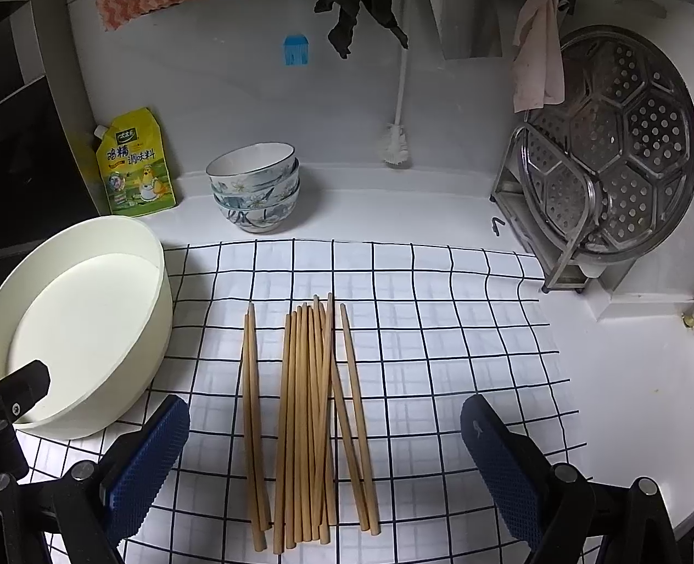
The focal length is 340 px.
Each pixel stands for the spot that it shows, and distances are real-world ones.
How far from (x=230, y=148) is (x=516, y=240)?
1.519 ft

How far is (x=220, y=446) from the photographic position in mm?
258

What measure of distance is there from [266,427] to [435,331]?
0.660 feet

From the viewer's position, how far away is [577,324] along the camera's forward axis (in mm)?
370

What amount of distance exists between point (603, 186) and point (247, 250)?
17.42 inches

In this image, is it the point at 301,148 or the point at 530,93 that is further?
the point at 301,148

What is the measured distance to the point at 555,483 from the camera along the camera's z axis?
59 millimetres

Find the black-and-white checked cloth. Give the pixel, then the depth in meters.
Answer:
(432,356), 0.333 meters

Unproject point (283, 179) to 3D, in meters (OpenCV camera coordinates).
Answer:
(-0.075, -0.124, 0.388)

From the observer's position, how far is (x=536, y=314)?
376mm

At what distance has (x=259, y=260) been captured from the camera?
0.395 metres

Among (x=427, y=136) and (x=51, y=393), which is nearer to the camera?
(x=51, y=393)

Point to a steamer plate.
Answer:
[615, 158]

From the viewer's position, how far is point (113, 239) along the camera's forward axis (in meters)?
0.368

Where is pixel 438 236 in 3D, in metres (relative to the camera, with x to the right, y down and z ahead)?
(0.131, -0.066, 0.470)

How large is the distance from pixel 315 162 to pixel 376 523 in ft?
1.585

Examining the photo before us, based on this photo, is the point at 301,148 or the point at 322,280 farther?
the point at 301,148

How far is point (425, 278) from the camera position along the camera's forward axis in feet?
1.295

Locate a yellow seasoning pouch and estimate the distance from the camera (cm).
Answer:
(134, 163), 44.0 cm

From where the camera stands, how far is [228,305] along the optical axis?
36.2 cm
